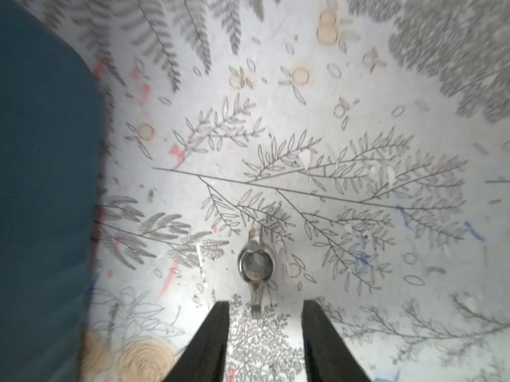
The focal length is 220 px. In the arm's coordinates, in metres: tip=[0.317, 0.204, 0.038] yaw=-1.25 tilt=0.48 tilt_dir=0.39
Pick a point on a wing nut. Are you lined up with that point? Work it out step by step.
Wing nut: pixel (255, 265)
Where the gripper would land: (267, 295)
Gap right in the image ~ -0.006 m
Gap up in the image ~ 0.014 m
Image right, in the arm's axes = (cos(yaw), sin(yaw)) = (cos(-1.25), sin(-1.25)) = (0.315, -0.949)
Image up, in the arm's axes = (-sin(yaw), cos(yaw)) = (0.949, 0.315)
Move = gap right * image right + gap up * image up = -0.006 * (0.315, -0.949) + 0.014 * (0.949, 0.315) = (0.011, 0.010) m
New position = tip + move = (0.317, 0.204) + (0.011, 0.010) = (0.328, 0.214) m
Distance to move = sqrt(0.011**2 + 0.010**2) = 0.015 m
Lined up (within 0.02 m)? 0.015 < 0.02, so yes
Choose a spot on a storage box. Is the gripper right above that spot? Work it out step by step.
Storage box: pixel (29, 166)
Where the gripper would land: (267, 295)
Gap right in the image ~ -0.079 m
Gap up in the image ~ 0.057 m
Image right, in the arm's axes = (cos(yaw), sin(yaw)) = (cos(-1.25), sin(-1.25)) = (0.315, -0.949)
Image up, in the arm's axes = (-sin(yaw), cos(yaw)) = (0.949, 0.315)
Move = gap right * image right + gap up * image up = -0.079 * (0.315, -0.949) + 0.057 * (0.949, 0.315) = (0.029, 0.093) m
New position = tip + move = (0.317, 0.204) + (0.029, 0.093) = (0.346, 0.297) m
Distance to move = sqrt(0.029**2 + 0.093**2) = 0.097 m
Lined up (within 0.02 m)? 0.097 >= 0.02, so no
